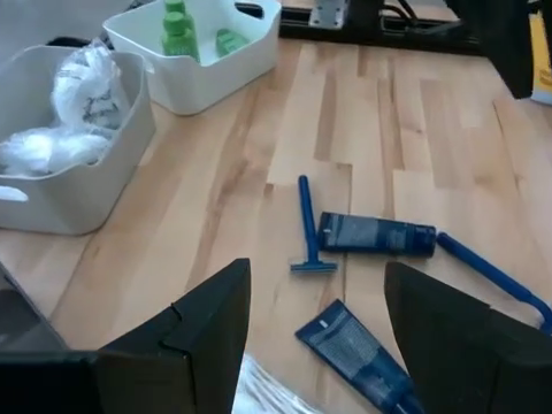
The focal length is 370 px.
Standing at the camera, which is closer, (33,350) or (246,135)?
(33,350)

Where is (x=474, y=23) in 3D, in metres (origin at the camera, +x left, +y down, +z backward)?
(-0.104, -0.096, -0.192)

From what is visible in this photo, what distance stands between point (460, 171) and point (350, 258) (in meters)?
0.17

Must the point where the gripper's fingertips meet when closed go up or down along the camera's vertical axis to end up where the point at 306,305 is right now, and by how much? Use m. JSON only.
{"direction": "down", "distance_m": 0.059}

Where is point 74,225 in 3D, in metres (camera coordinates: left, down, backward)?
(0.177, 0.017, -0.330)

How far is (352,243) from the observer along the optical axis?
1.061 feet

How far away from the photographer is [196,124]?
1.482 feet

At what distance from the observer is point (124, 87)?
0.42 metres

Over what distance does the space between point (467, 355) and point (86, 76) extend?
0.42m

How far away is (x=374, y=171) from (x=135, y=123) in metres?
0.26

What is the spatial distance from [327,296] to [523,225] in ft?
0.69

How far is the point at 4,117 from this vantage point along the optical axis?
0.38 m

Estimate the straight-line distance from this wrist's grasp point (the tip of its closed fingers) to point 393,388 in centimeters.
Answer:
17.2

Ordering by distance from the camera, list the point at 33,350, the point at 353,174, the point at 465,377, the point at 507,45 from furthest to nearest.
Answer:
1. the point at 353,174
2. the point at 33,350
3. the point at 507,45
4. the point at 465,377

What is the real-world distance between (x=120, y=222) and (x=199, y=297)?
30.3 centimetres

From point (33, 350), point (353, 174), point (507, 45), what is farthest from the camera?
point (353, 174)

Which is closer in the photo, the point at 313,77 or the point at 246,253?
the point at 246,253

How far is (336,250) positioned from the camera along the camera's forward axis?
0.33 metres

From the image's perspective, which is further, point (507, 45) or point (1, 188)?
point (1, 188)

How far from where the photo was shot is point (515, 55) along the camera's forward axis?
0.580ft

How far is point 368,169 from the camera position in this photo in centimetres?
40.2

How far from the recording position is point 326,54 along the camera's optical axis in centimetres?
56.1

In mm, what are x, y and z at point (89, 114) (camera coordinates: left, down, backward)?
(196, -97, -395)

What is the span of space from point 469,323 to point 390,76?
51.7 centimetres

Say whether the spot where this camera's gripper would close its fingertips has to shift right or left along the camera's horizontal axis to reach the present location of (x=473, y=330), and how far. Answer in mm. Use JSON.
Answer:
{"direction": "right", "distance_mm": 22}

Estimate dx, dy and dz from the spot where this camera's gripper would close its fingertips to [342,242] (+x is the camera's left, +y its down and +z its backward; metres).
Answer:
(-0.046, 0.011, -0.218)

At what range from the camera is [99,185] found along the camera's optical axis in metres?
0.33
